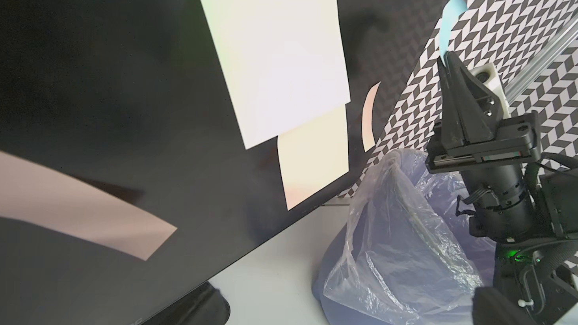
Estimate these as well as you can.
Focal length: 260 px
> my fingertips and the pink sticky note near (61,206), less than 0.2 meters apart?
yes
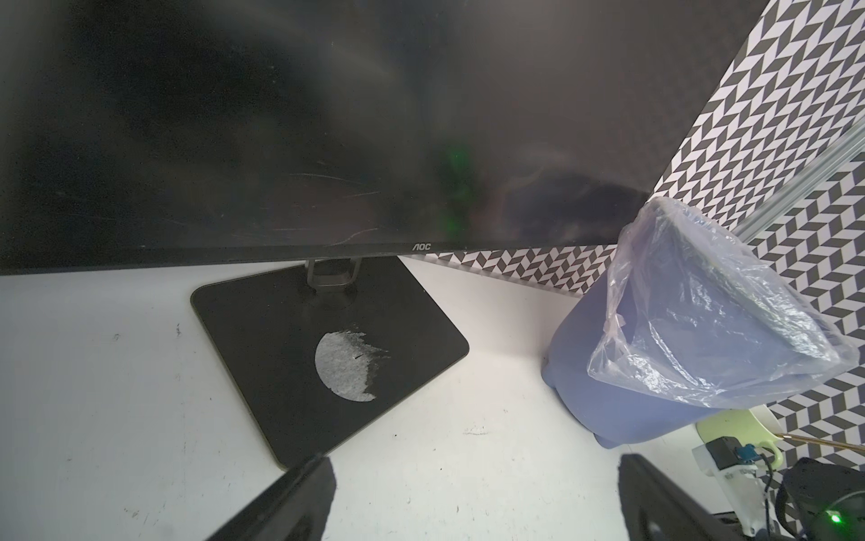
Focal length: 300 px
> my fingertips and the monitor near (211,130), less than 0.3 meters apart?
yes
